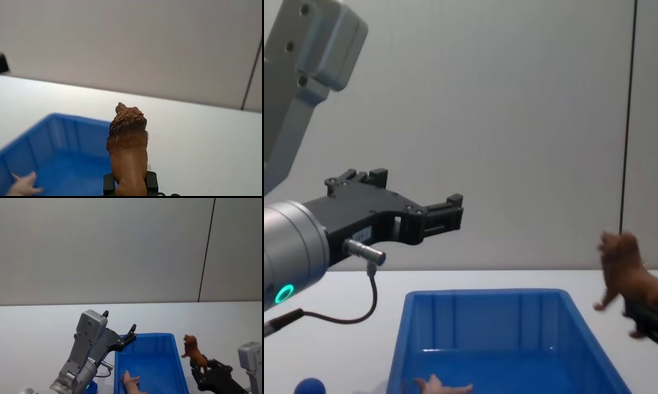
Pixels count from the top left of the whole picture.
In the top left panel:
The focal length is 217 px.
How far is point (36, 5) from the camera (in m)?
0.58
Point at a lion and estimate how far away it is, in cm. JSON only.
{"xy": [127, 152], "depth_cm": 16.4}
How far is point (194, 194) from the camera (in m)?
0.32
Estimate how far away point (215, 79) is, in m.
0.51
